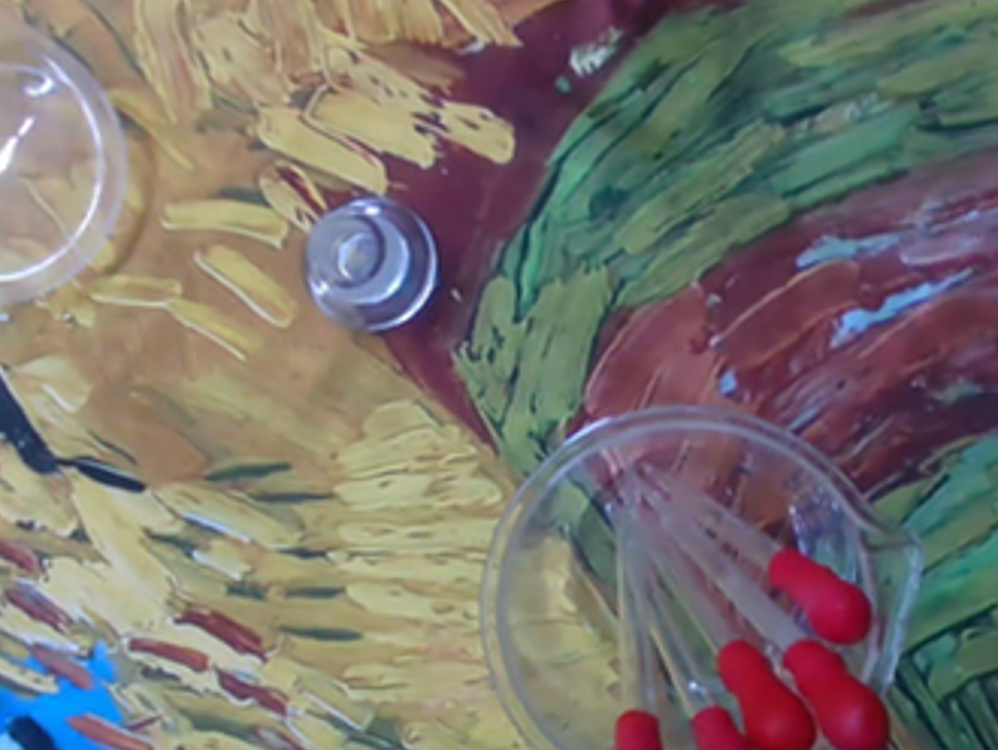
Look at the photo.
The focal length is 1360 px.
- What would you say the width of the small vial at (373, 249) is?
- About 4 centimetres.
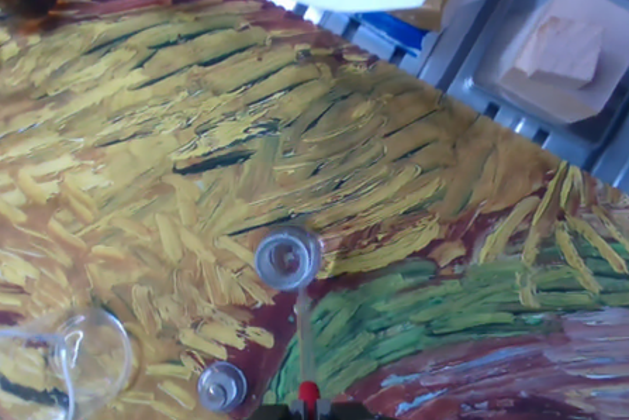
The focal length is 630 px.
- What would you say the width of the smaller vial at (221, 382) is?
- About 4 centimetres.
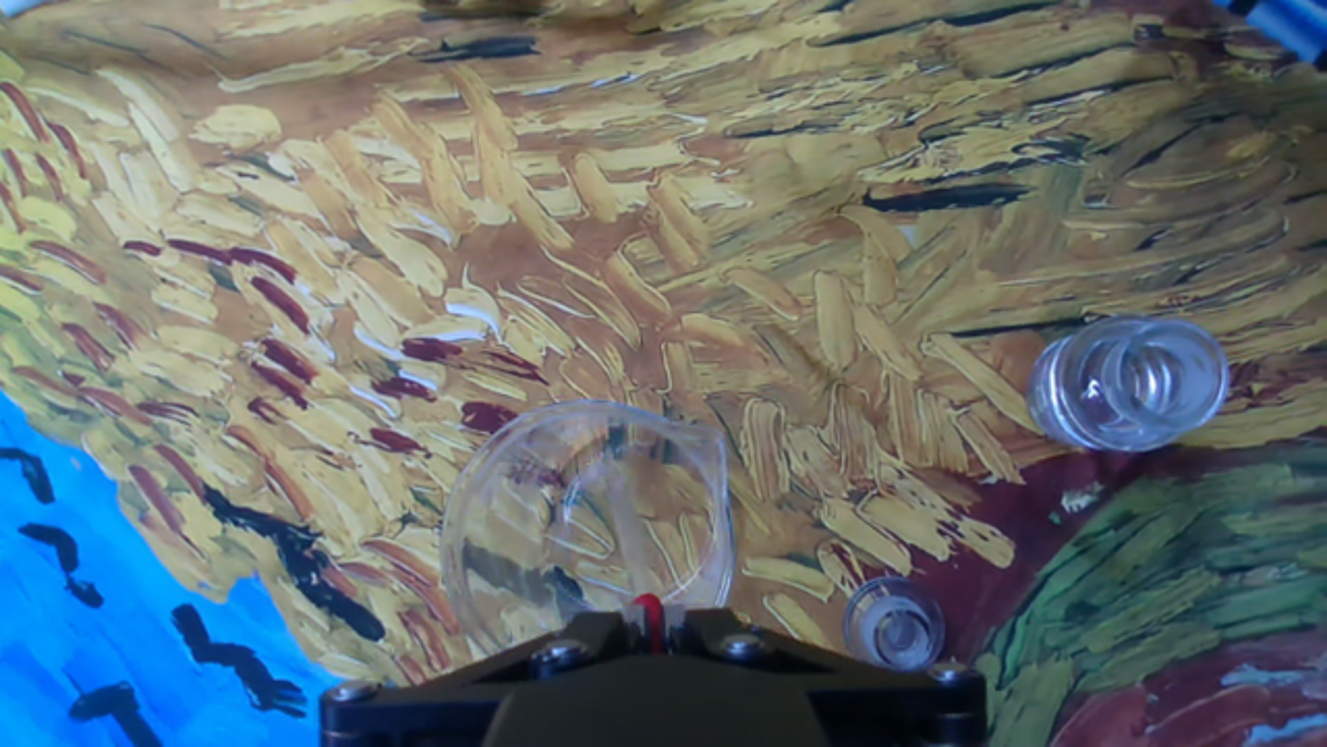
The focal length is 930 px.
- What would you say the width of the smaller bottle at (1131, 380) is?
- About 4 centimetres.
